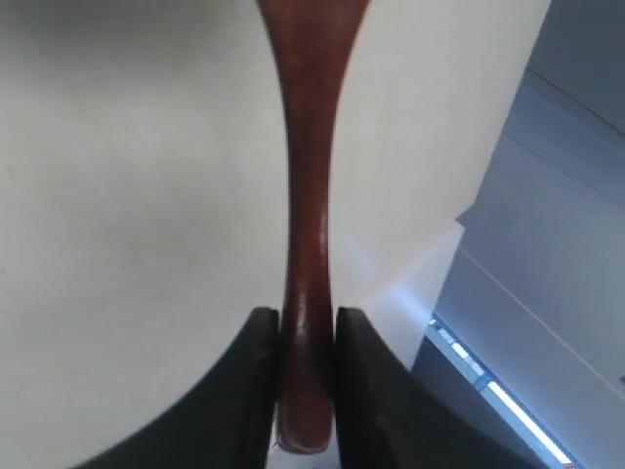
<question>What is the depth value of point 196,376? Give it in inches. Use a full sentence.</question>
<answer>Point 196,376 has a depth from the camera of 16.0 in.</answer>
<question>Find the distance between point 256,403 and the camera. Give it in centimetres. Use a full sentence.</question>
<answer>The range from the camera to point 256,403 is 7.6 cm.</answer>
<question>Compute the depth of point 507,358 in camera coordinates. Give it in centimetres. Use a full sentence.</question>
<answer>In camera coordinates, point 507,358 has a depth of 147.4 cm.</answer>
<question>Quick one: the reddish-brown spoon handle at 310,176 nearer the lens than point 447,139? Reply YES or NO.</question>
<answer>YES.</answer>
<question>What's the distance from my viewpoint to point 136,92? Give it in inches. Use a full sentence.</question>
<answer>Point 136,92 has a depth from the camera of 7.6 in.</answer>
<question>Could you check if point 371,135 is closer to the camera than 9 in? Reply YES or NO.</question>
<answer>NO.</answer>
